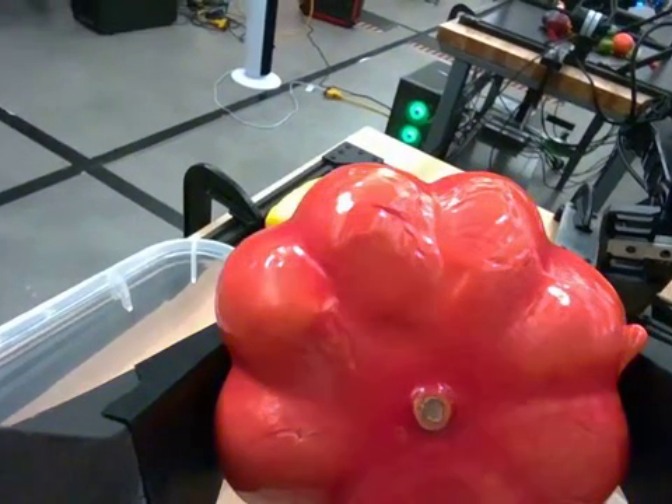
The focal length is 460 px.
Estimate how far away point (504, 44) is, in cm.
138.1
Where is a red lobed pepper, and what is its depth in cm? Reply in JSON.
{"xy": [427, 336], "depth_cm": 7.1}
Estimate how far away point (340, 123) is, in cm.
260.1
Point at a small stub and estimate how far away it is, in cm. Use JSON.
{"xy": [429, 410], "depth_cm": 7.1}
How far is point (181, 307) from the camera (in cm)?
37.4
